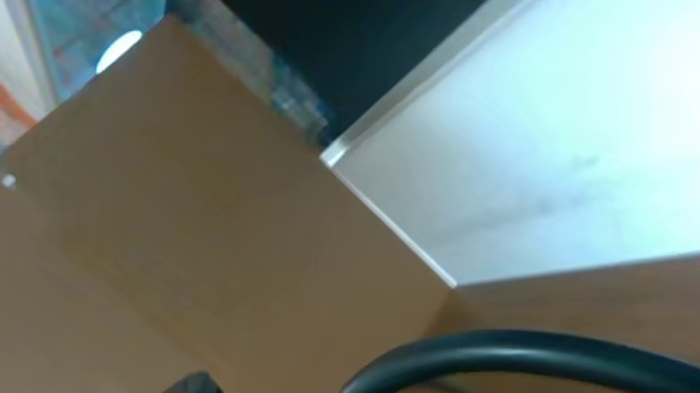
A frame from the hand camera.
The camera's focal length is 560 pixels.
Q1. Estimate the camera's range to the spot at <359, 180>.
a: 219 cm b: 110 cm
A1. b

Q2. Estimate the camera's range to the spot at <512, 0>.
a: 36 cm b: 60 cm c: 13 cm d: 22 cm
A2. b

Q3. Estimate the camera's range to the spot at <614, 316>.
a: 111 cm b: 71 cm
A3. b

